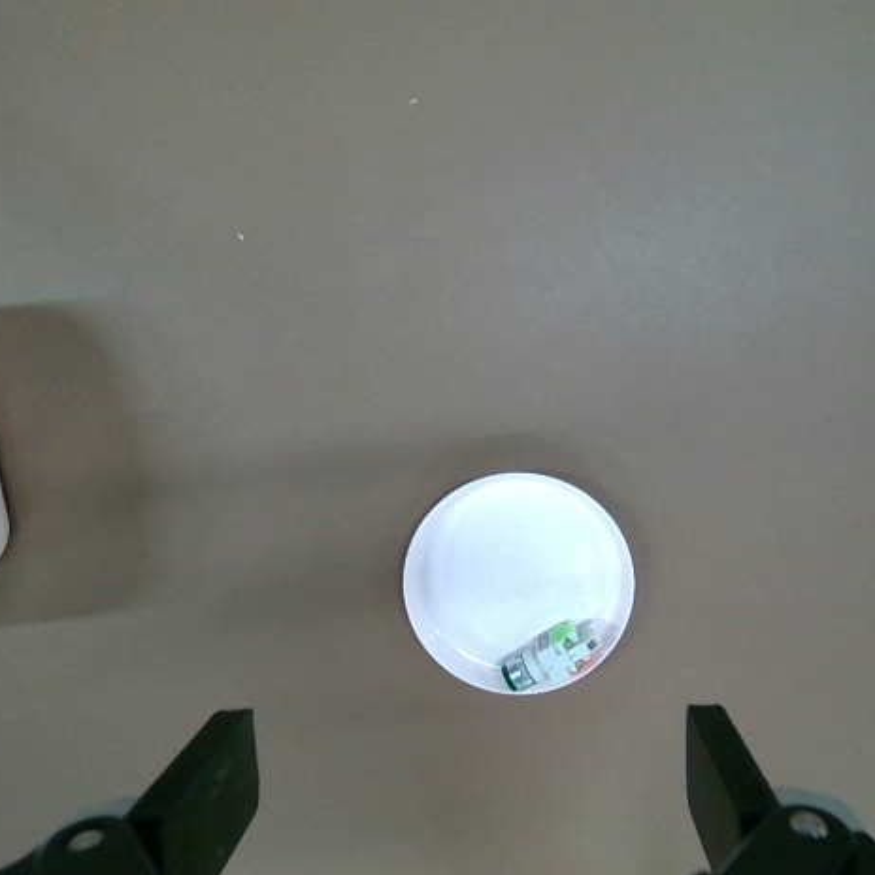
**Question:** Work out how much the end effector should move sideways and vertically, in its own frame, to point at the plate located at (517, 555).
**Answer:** right 0.013 meters / down 0.071 meters

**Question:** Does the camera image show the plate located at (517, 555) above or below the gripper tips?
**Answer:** above

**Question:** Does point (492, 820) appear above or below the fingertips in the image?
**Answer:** below

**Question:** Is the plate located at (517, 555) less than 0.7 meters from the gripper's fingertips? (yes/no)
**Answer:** yes

